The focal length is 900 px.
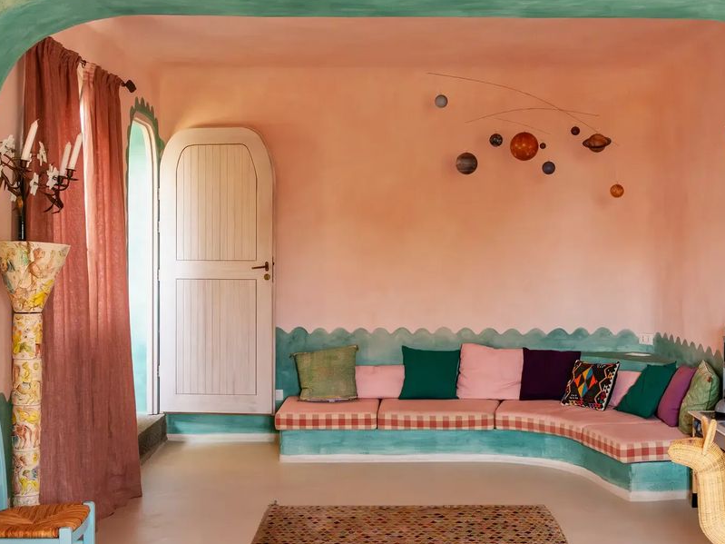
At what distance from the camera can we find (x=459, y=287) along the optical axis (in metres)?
7.42

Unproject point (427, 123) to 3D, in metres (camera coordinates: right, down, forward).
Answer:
(0.54, -1.22, 7.44)

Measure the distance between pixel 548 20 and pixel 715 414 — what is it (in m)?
2.77

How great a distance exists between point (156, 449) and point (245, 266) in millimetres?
1592

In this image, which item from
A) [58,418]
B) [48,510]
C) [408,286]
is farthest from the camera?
[408,286]

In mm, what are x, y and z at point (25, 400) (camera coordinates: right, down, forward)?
(-1483, 571, 4078)

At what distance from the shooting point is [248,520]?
5306mm

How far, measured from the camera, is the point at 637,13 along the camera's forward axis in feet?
12.0

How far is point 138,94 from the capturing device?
22.6ft

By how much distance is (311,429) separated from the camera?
6758 millimetres

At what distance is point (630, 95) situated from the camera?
7.31 meters

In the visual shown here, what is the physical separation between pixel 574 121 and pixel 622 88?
0.46 metres

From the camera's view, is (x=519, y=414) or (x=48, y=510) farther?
(x=519, y=414)

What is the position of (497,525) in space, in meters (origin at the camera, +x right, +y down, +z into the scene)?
(0.78, 1.46, 5.14)

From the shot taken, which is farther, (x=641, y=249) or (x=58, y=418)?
(x=641, y=249)

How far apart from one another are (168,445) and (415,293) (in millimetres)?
2337

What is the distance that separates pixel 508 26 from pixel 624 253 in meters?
2.28

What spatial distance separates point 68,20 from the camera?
381cm

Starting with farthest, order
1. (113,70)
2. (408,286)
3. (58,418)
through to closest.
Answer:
(408,286)
(113,70)
(58,418)

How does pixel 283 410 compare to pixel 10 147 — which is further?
pixel 283 410

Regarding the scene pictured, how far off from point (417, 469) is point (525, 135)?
264 centimetres

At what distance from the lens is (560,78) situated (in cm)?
736

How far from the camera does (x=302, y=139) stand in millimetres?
7498
